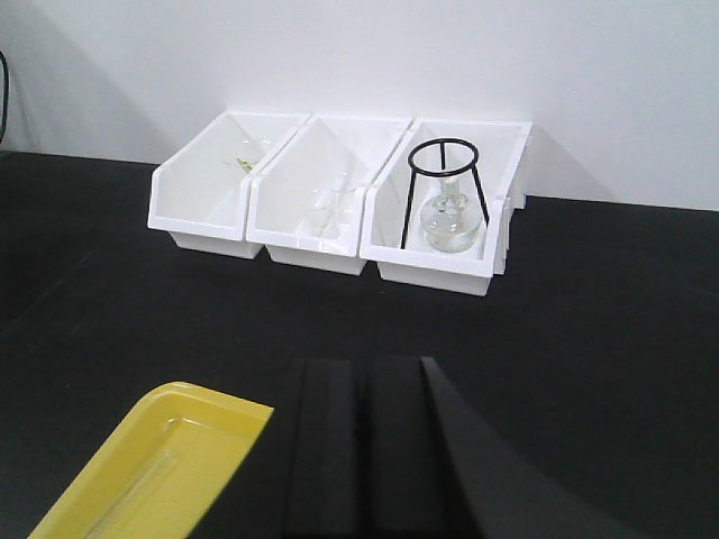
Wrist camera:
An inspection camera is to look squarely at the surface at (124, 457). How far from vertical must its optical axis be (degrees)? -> 63°.
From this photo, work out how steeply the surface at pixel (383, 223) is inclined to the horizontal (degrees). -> 82°.
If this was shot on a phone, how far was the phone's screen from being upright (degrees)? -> 40°.
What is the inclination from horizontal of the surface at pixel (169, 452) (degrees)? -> 0°.
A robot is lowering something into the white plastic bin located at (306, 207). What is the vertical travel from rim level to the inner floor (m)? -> 0.10 m.
